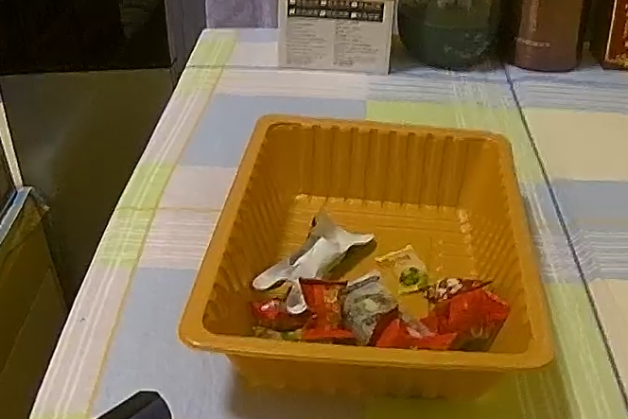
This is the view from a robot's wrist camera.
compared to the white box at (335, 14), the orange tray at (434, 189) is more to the right in this shot.
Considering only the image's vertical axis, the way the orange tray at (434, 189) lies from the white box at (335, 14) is down.
